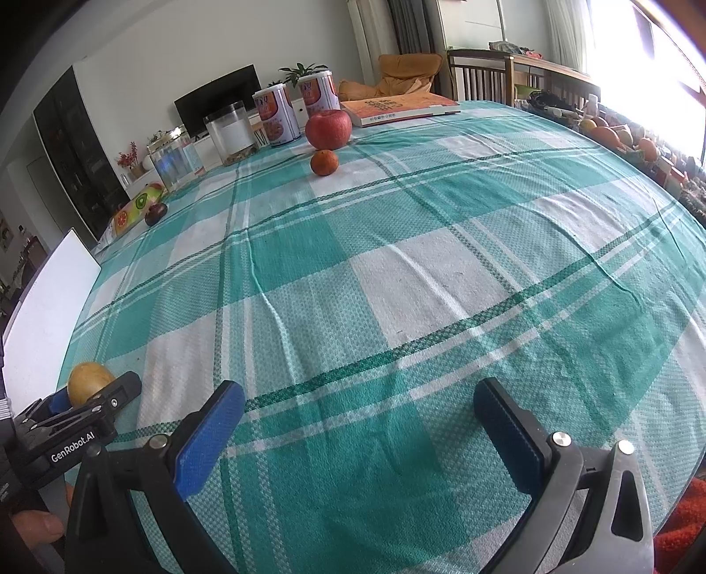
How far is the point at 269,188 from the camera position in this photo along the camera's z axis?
0.298 metres

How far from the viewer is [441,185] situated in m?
0.227

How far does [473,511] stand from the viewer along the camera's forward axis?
0.251ft

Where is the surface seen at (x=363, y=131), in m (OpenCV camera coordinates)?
(0.009, -0.283, 0.383)

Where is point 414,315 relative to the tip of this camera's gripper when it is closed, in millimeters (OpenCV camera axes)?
(29, -30, 14)

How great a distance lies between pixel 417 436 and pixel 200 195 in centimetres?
44.1

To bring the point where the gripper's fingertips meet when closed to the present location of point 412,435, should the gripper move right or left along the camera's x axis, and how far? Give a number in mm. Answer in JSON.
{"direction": "right", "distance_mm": 22}

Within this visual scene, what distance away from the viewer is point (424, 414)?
0.109m

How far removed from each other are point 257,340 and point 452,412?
0.113 meters

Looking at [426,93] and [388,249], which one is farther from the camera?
[426,93]

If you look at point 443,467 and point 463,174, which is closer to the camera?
point 443,467

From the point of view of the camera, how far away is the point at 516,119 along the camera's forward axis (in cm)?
36.7

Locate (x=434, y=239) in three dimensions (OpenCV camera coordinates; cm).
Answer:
(5.4, -4.5, 18.0)

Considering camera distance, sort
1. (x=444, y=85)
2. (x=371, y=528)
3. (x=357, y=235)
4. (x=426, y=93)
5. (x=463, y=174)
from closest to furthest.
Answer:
(x=371, y=528), (x=357, y=235), (x=463, y=174), (x=426, y=93), (x=444, y=85)

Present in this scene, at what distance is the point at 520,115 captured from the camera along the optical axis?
1.272 ft

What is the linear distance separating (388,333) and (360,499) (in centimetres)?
8.3

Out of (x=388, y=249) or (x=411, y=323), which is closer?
(x=411, y=323)

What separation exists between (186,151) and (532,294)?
0.563 metres

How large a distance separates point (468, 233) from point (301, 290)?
123 millimetres

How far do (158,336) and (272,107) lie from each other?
1.394 feet

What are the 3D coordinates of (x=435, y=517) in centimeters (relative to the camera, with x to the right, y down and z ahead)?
(3.0, 8.4, 7.9)

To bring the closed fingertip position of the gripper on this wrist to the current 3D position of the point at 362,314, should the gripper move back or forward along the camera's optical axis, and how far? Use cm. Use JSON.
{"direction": "forward", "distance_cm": 2.1}

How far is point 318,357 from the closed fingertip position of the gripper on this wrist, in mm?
24

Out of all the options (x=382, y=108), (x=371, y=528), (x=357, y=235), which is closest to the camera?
(x=371, y=528)

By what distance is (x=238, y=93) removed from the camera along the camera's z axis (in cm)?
186.8

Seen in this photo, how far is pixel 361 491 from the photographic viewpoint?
0.092 metres

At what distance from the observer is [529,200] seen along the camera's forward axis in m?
0.193
